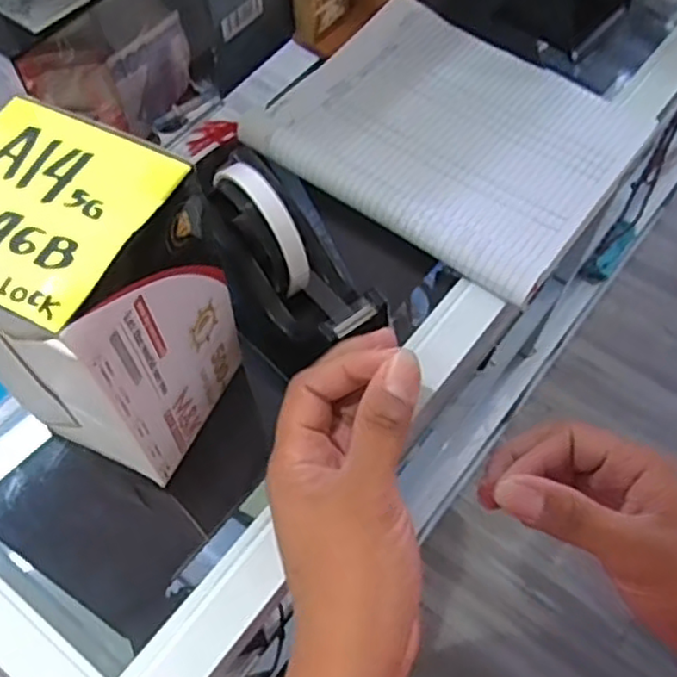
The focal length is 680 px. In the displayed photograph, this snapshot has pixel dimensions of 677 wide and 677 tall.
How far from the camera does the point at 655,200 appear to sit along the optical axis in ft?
5.066

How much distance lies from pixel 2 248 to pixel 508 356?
0.865 meters

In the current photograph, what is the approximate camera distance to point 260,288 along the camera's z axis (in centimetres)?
40.4

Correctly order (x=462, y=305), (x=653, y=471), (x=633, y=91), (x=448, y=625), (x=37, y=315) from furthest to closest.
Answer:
1. (x=448, y=625)
2. (x=633, y=91)
3. (x=462, y=305)
4. (x=653, y=471)
5. (x=37, y=315)

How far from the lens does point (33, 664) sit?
0.351m

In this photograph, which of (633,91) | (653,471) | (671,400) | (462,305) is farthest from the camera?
(671,400)

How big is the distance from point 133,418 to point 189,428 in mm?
74

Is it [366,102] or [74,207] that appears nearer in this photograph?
[74,207]

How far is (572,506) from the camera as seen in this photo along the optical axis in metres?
0.303

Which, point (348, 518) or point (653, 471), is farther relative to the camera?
point (653, 471)

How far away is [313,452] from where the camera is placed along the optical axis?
0.990 feet

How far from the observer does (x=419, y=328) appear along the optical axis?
46.2 cm

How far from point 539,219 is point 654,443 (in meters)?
1.263

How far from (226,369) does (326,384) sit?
0.120 meters

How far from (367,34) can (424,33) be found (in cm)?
4.8

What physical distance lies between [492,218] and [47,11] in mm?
304

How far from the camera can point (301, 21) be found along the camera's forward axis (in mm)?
563

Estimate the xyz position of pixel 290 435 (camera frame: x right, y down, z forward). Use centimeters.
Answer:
(-2.1, 4.4, 30.3)

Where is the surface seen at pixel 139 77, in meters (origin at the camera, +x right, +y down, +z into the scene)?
(-0.134, -0.176, 0.471)

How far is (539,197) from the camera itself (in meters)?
0.498

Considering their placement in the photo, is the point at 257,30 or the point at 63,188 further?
the point at 257,30

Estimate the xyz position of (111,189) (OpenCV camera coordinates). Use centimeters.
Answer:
(-9.4, -6.1, 28.5)

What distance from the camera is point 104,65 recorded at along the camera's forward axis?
1.467ft
